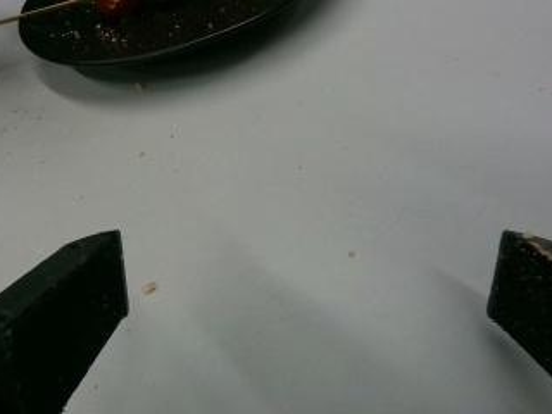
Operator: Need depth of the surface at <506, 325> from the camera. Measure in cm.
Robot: 8.7
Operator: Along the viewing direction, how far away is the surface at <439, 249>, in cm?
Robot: 11.7
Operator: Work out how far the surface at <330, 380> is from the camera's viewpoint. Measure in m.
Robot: 0.101
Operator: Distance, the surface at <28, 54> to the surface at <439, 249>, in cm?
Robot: 27.6
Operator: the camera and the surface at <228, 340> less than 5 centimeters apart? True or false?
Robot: false
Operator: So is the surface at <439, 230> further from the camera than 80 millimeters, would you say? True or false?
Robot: true
